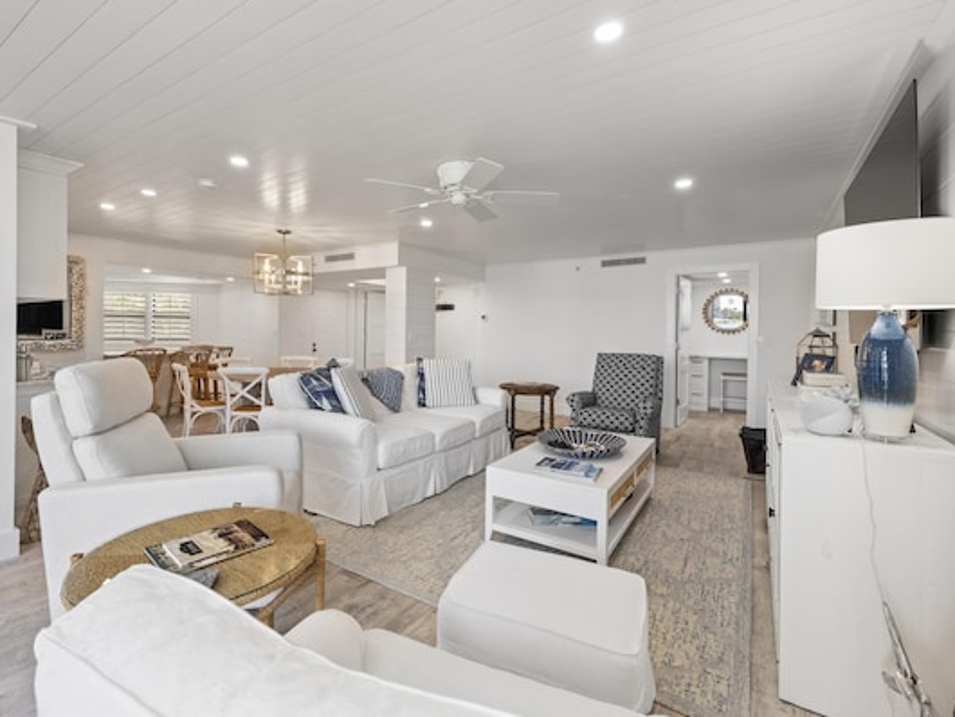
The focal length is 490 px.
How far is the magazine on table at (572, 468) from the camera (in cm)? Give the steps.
Endpoints: (537, 461), (600, 474)
True size ≈ 36.1 cm
Size in the image = √((600 − 537)² + (474 − 461)²) = 64 px
Depth = focal length × true size ÷ size in the image = 490 × 36.1 ÷ 64 = 276.4 cm
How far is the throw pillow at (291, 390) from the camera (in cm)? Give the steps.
Endpoints: (270, 402), (310, 402)
True size ≈ 29.3 cm
Size in the image = 310 − 270 = 40 px
Depth = focal length × true size ÷ size in the image = 490 × 29.3 ÷ 40 = 358.9 cm
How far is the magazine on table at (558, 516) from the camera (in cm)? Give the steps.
Endpoints: (529, 514), (594, 521)
True size ≈ 37.4 cm
Size in the image = √((594 − 529)² + (521 − 514)²) = 65 px
Depth = focal length × true size ÷ size in the image = 490 × 37.4 ÷ 65 = 281.9 cm
